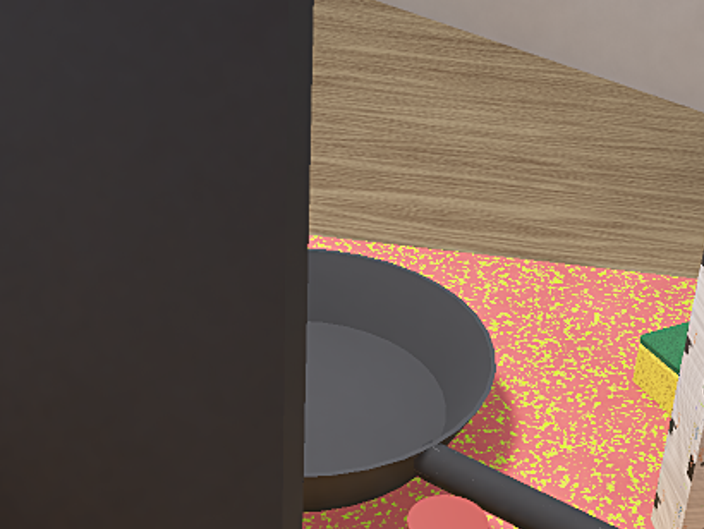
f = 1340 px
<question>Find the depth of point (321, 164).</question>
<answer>9.0 ft from the camera.</answer>
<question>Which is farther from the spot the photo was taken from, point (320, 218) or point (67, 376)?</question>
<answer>Point (320, 218) is the farther one.</answer>
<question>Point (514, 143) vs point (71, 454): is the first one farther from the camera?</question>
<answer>yep</answer>
